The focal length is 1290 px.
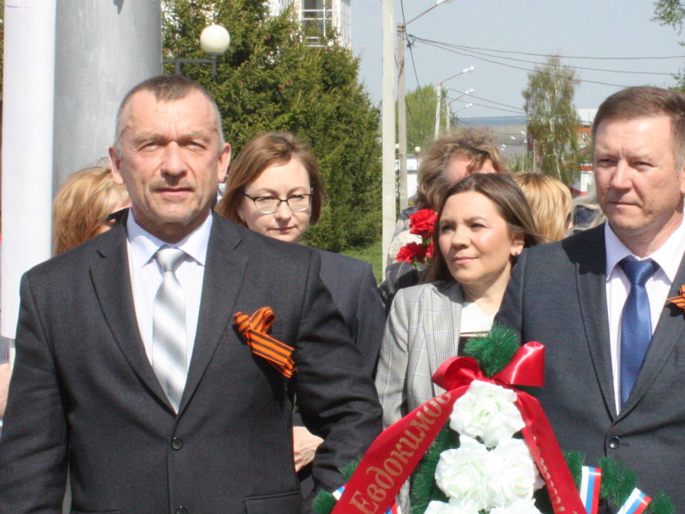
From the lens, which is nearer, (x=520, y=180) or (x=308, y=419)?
(x=308, y=419)

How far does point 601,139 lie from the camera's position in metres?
2.82

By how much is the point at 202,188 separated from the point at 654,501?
1.16 m

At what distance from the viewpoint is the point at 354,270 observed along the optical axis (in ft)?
13.5

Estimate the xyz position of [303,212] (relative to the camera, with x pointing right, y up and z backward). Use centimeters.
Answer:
(-14, 16, -464)

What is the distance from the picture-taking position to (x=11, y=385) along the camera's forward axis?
2.81m

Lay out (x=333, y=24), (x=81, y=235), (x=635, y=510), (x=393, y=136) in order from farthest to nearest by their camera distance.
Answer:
1. (x=333, y=24)
2. (x=393, y=136)
3. (x=81, y=235)
4. (x=635, y=510)

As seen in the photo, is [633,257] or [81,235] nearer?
[633,257]

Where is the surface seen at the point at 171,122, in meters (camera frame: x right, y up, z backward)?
(-0.36, 0.28, -2.77)

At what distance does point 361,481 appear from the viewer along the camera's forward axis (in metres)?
2.50

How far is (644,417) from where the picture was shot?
2718 millimetres

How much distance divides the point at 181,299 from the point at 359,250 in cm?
3068

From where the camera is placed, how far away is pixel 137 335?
2751 mm

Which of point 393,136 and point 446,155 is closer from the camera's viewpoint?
point 446,155

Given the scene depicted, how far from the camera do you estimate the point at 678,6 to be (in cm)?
4748

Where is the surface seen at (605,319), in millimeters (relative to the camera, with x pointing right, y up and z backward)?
(591, -141, -2846)

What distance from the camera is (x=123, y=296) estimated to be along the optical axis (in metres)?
2.78

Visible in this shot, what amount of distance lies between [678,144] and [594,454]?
71 cm

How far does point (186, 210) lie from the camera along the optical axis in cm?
279

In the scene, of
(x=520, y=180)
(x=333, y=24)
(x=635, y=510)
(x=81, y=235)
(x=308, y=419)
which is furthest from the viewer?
(x=333, y=24)

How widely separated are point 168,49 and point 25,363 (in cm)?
1873

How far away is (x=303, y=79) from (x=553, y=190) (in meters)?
18.2

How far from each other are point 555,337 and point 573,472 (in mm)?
435
